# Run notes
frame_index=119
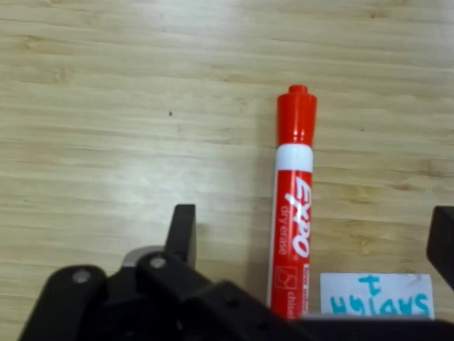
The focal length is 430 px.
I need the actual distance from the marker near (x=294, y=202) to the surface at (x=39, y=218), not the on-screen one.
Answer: 11.4 centimeters
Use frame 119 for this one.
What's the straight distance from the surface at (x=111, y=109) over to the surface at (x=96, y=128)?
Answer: 1.1 centimeters
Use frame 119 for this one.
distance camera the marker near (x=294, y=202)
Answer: 17.8 centimeters
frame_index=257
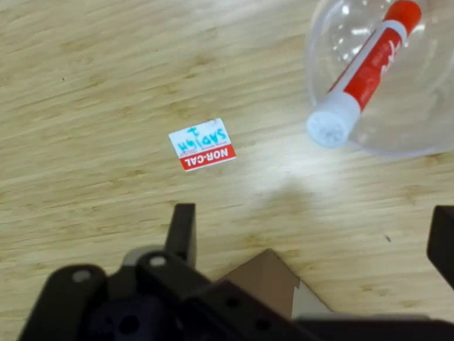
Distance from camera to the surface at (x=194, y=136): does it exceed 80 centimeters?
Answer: Nope
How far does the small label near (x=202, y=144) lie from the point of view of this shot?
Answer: 37.1 centimeters
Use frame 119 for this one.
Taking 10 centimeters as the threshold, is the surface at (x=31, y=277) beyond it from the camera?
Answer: Yep
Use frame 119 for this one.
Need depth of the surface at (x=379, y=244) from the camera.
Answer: 19.4 centimeters
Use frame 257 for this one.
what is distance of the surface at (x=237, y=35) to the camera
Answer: 32.1 centimeters
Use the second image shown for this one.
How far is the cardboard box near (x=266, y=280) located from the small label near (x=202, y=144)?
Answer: 12.9 centimeters
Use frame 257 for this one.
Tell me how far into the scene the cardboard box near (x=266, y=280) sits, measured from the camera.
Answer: 37.2 centimeters
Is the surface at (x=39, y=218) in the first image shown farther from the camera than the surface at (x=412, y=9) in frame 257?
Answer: Nope
